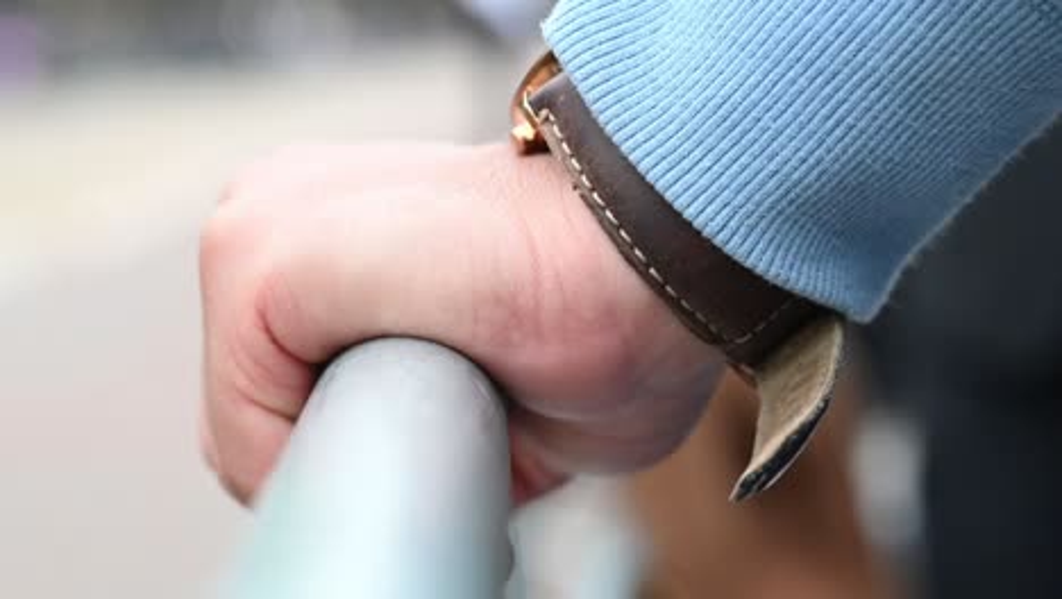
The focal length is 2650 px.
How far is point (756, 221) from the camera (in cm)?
46.7
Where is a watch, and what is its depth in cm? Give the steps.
Position in the image: (693, 275)
Edges: (525, 80), (815, 425)
Size in pixels = √((815 − 525)² + (425 − 80)²) = 451 px
Physical size ≈ 8.0 cm
Distance = focal length × physical size / size in pixels = 2650 × 8.0 / 451 = 47.0 cm
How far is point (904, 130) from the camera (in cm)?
46.8
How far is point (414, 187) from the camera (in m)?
0.46
